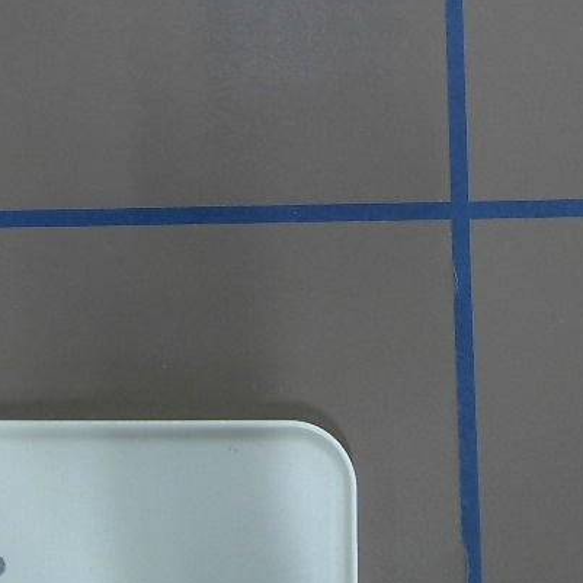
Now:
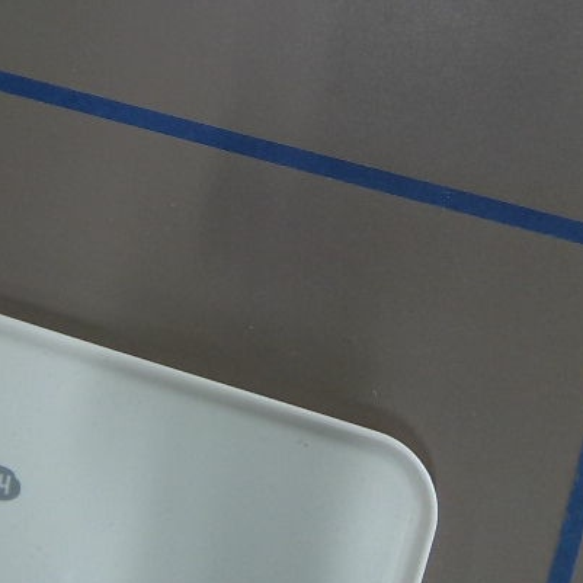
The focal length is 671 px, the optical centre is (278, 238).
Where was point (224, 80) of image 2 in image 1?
[85, 168]
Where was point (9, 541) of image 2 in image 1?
out of view
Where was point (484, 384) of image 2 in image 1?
[366, 355]
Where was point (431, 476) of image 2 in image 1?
[341, 443]
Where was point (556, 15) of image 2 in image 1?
[338, 44]
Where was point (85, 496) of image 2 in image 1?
[63, 552]
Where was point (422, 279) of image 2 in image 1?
[292, 285]
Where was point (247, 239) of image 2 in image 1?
[141, 294]
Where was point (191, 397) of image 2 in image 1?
[130, 440]
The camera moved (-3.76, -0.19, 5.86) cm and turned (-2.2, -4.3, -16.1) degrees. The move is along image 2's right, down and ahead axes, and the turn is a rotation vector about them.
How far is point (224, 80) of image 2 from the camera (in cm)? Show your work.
Same point in image 1: (85, 168)
Lens distortion: small
Corrected for the turn = (85, 168) rotated by (2.2, 4.3, 16.1) degrees = (167, 100)
Shift in x = 167 - 224 = -57 px
Pixels from centre = 167 - 278 = -111 px
Depth = (focal length * move right - pixels from centre * move ahead) / shift = (671 * (-3.76) - (-111) * 5.86) / (-57) = (-2522.96 - (-650.46)) / (-57) = -1872.5 / (-57) = 32.9 cm
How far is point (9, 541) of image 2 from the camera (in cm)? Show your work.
Same point in image 1: out of view, so can't triangulate
Depth: about 32.4 cm
